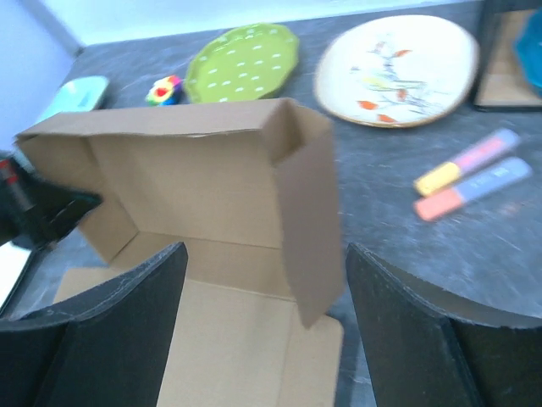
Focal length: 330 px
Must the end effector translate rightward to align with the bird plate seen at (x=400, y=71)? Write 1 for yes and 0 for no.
1
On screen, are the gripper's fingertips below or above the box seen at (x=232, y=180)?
below
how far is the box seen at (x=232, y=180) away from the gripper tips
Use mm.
192 millimetres
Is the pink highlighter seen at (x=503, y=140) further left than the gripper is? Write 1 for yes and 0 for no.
0
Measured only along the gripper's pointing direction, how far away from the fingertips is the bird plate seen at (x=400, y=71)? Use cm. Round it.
34 centimetres
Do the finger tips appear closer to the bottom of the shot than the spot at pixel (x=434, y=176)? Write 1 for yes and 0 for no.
1
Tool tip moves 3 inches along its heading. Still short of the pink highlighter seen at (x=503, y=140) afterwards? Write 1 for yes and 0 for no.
1
